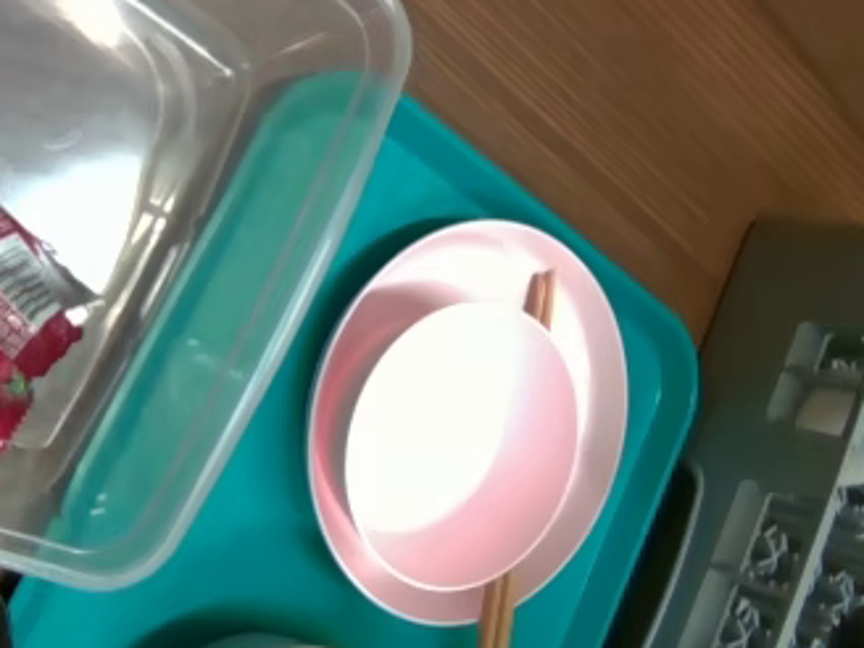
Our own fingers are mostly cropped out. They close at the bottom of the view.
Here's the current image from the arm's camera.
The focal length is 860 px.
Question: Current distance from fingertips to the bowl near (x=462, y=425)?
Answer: 307 millimeters.

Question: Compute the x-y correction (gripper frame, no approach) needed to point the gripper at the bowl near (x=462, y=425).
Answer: 19 millimeters to the right, 141 millimeters down.

